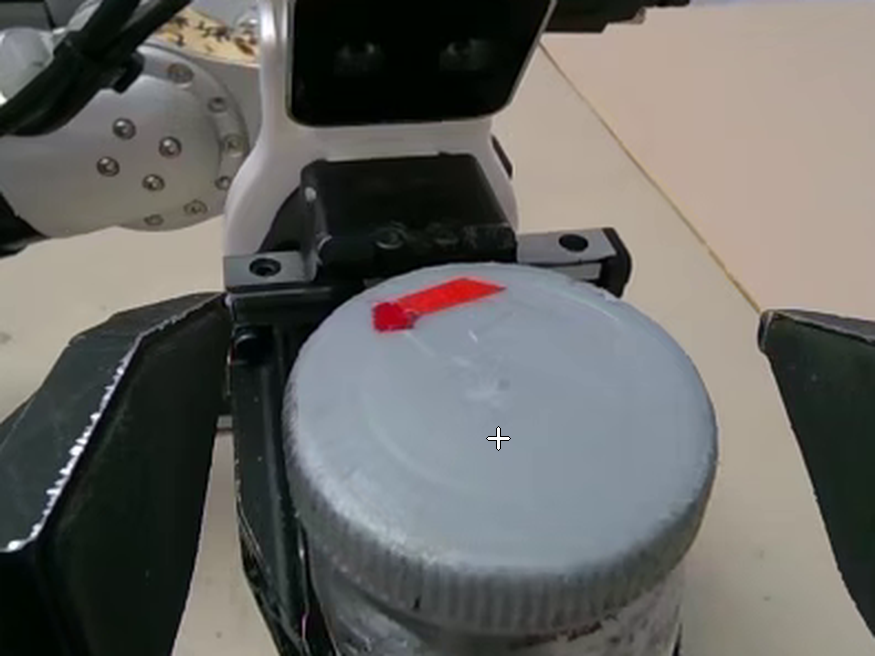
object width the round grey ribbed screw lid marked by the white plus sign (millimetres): 45
